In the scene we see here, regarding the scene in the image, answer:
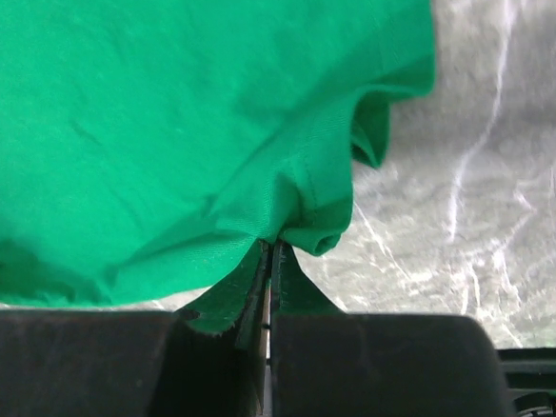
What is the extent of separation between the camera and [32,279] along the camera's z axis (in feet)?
1.092

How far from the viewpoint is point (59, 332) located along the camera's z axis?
3.3 cm

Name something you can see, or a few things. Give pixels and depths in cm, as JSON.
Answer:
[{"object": "fabric", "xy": [193, 125], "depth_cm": 19.0}]

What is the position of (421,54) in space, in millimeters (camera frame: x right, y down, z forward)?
(53, -57, 135)

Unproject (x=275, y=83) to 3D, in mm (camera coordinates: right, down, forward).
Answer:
(-1, -55, 163)

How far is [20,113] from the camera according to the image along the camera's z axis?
0.235m

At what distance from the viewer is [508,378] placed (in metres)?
0.209

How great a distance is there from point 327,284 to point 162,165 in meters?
0.119

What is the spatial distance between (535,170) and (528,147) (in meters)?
0.011

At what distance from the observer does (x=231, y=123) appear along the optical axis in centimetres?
18.2

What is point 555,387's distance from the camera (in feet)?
0.631

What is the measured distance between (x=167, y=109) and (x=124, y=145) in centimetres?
4.2

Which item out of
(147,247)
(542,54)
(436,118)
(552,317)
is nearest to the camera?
(542,54)

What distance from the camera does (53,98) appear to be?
0.216 m

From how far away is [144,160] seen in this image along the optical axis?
0.707 feet

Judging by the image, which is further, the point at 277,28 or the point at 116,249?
the point at 116,249

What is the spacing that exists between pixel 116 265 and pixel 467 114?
26.1 cm

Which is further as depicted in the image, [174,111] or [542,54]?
[174,111]
